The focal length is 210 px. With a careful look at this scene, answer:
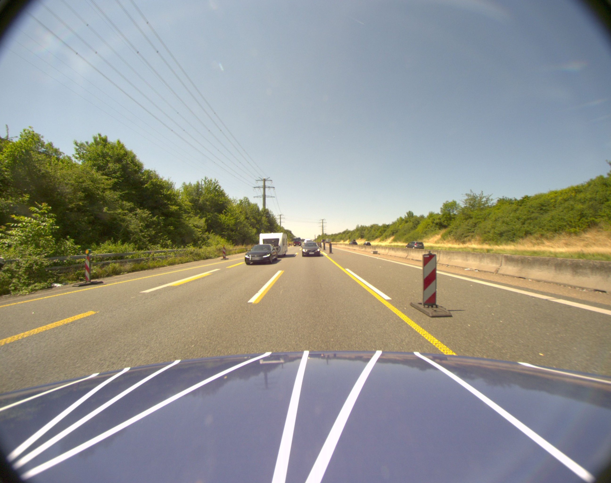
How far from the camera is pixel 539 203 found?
2941 cm

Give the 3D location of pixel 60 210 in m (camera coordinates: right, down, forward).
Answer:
(-13.96, -1.90, 12.19)

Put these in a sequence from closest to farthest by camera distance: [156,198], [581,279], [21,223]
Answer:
[581,279] → [21,223] → [156,198]

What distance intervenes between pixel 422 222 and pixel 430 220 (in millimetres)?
2341

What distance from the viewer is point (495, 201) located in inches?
1639

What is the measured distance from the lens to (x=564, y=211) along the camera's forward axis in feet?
85.1

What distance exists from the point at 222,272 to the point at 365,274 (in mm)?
7920

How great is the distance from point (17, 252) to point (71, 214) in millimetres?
5585

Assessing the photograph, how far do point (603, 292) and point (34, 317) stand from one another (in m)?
14.3

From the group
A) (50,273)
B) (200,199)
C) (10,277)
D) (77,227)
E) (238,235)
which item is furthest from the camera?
(238,235)

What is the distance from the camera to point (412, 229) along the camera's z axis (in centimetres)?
6624

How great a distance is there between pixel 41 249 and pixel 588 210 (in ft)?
152

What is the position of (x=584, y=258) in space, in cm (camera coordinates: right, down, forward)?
(2440, 126, 1885)

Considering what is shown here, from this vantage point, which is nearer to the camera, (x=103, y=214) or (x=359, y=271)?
(x=359, y=271)

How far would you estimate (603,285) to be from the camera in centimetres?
561

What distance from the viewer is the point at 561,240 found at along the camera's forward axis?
2458cm

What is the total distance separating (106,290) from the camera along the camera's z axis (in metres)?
8.24

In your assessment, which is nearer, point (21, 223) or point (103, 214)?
point (21, 223)

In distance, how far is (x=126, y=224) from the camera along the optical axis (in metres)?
15.6

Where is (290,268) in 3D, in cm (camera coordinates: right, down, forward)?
(-95, 149, 1276)

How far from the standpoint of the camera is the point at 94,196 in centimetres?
1596

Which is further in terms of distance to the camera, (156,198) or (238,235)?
(238,235)

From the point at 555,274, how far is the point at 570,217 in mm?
29668
